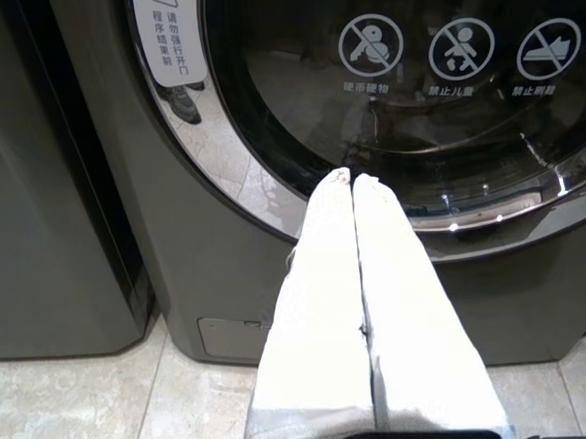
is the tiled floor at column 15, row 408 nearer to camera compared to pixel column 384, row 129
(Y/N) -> N
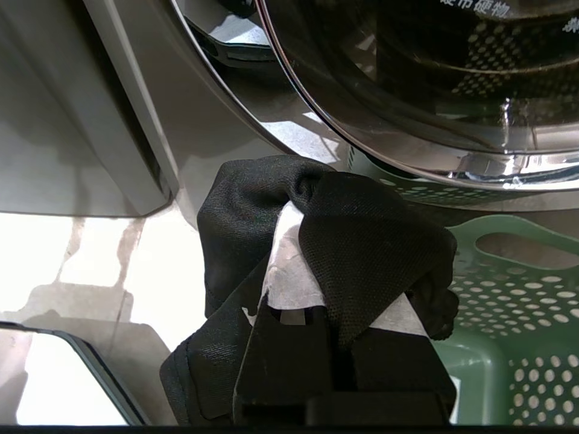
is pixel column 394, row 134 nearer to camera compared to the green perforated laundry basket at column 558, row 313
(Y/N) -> Y
